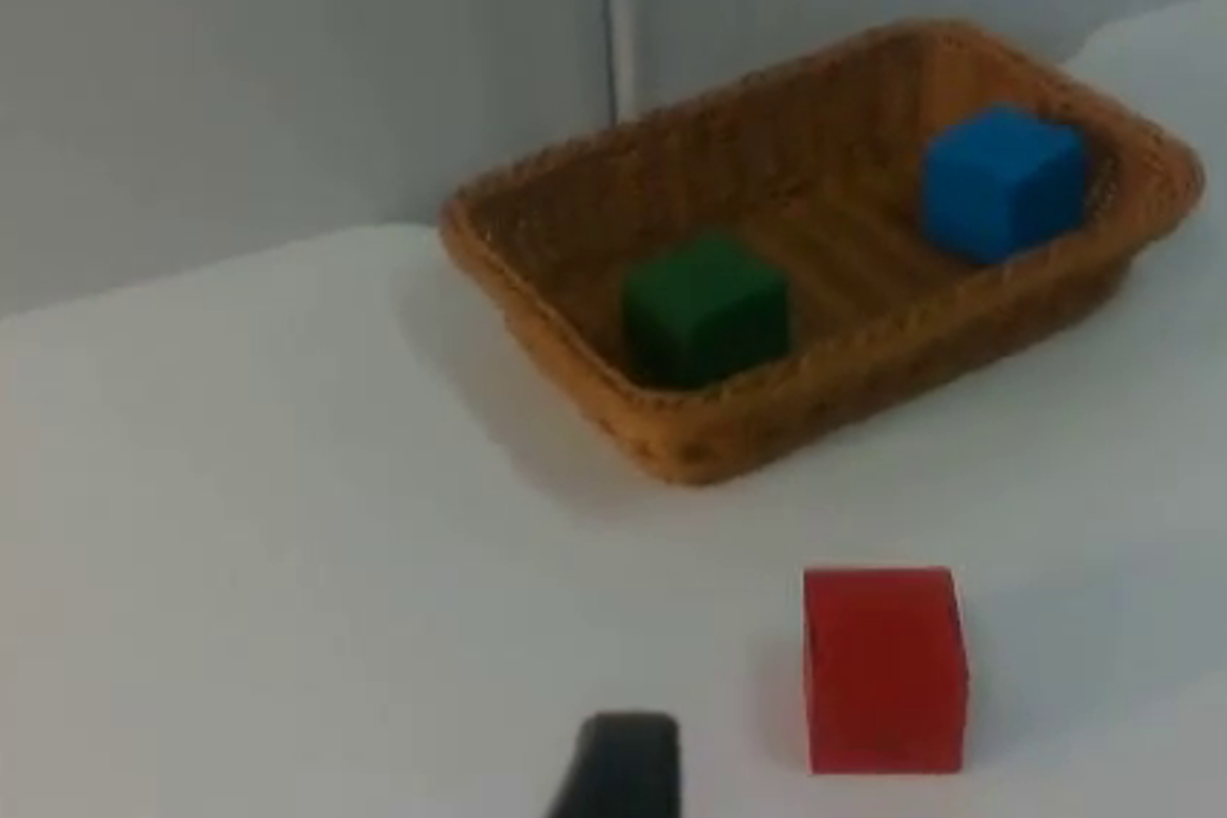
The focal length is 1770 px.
**Question:** If a card slides sideways across the lens and the red cube at (x=889, y=665) is still visible after the green cube at (x=700, y=308) is hidden, which side did the card come from, right or left?
1) left 2) right
**Answer:** 1

**Question:** Camera's view: is rightward or leftward the way to push the green cube at (x=700, y=308) so it ends up touching the blue cube at (x=1010, y=172)?
1) leftward 2) rightward
**Answer:** 2

**Question:** Should the robot plan a narrower path for the red cube at (x=889, y=665) than for the basket at (x=799, y=158)?
1) no 2) yes
**Answer:** 2

**Question:** Measuring x from the photo's centre, increasing to the right, is the basket at (x=799, y=158)'s horizontal error negative or positive?
1) negative 2) positive
**Answer:** 2

**Question:** Which would be less likely to stick out past the edges of a small coaster if placed on it, the basket at (x=799, y=158) or the red cube at (x=889, y=665)?
1) the basket 2) the red cube
**Answer:** 2

**Question:** If pixels are streamed from the bottom row upward, does the green cube at (x=700, y=308) arrive after the blue cube at (x=1010, y=172)?
1) no 2) yes
**Answer:** 1

